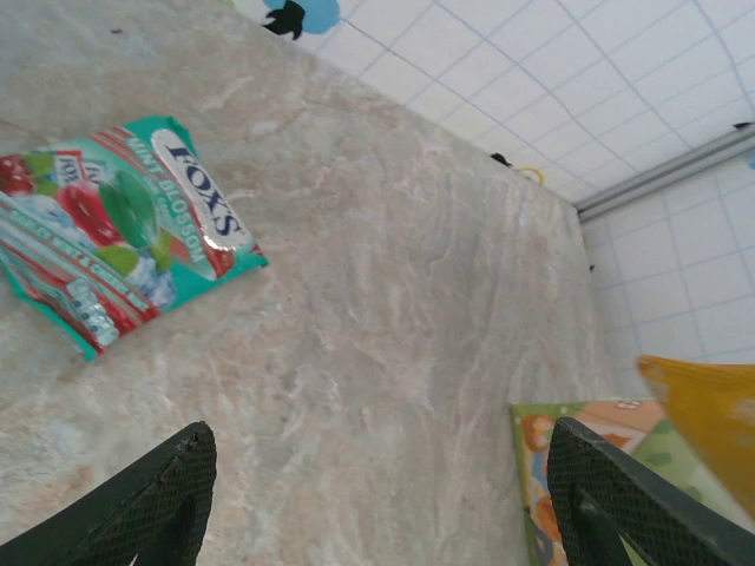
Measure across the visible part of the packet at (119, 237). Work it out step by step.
Real size ~ 12.1 cm
Endpoints: (68, 142), (161, 314)
Size in the image = sqrt((161 - 68)**2 + (314 - 142)**2) = 196 px
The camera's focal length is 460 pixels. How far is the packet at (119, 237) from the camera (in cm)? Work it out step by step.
Distance from the camera = focal length * real size / size in the image = 460 * 12.1 / 196 = 28.4 cm
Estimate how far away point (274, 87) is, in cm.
45.1
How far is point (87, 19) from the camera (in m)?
0.349
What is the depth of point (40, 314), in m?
0.273
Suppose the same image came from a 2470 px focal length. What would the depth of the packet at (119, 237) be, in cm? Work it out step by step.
Distance from the camera = focal length * real size / size in the image = 2470 * 12.1 / 196 = 152.5 cm
